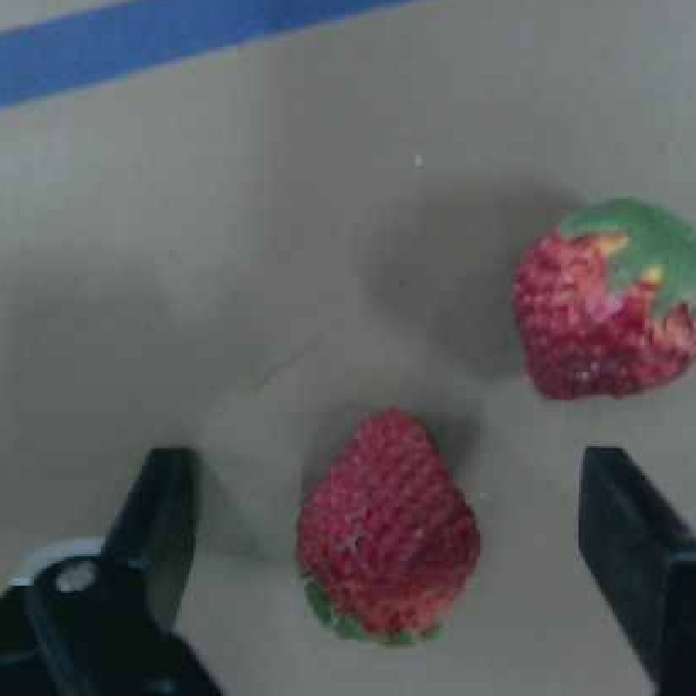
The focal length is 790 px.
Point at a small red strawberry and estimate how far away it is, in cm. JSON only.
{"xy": [615, 291], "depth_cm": 12.1}
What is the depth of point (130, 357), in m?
0.133
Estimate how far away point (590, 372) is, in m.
0.127
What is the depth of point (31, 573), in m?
0.144
